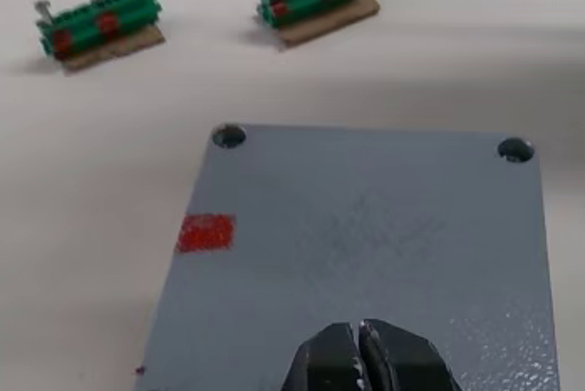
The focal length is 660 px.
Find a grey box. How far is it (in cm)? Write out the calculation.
Location: (413, 232)
Opposite edges: (160, 302), (551, 304)
Apparent size = √((551 - 160)² + (304 - 302)²) = 391 px
Actual size ≈ 6.8 cm
Depth = focal length × actual size / apparent size = 660 × 6.8 / 391 = 11.5 cm
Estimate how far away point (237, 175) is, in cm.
13.5
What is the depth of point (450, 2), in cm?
25.6
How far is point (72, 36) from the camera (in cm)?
24.1
